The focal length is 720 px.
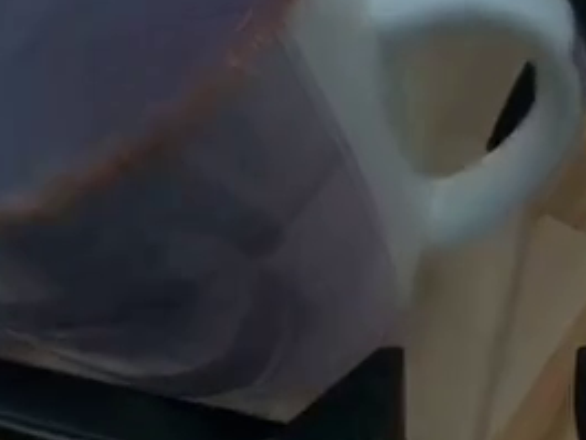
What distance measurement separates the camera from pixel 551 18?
10.0 cm

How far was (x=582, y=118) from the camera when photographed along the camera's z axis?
0.11m

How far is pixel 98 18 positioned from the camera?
133mm

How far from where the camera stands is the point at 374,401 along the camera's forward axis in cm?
8.3

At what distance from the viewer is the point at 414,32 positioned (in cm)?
10.2

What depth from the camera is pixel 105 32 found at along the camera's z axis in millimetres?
133

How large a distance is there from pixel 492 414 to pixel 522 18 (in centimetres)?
22.4

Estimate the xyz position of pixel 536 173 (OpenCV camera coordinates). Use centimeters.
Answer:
(4.3, -0.8, 12.2)

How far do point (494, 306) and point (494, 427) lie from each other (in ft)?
0.18

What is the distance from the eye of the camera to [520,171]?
0.12m

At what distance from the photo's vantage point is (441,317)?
1.053 feet

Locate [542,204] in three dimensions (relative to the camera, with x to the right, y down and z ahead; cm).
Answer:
(12.0, -0.8, 33.1)

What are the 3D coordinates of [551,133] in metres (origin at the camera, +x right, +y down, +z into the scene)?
(0.043, -0.015, 0.115)

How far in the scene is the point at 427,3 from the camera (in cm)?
10.0
